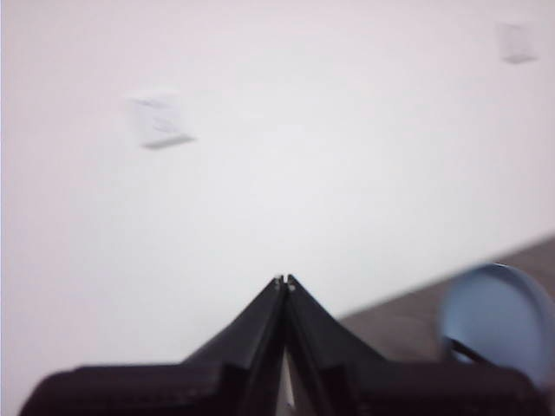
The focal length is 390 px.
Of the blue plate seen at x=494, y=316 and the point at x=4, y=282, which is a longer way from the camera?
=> point at x=4, y=282
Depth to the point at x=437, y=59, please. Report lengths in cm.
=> 93.1
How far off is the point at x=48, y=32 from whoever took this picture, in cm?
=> 73.7
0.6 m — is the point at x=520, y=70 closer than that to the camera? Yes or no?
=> No.
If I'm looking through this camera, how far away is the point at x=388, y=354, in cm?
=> 76.2
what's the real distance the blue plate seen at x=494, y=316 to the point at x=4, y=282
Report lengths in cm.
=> 87.8
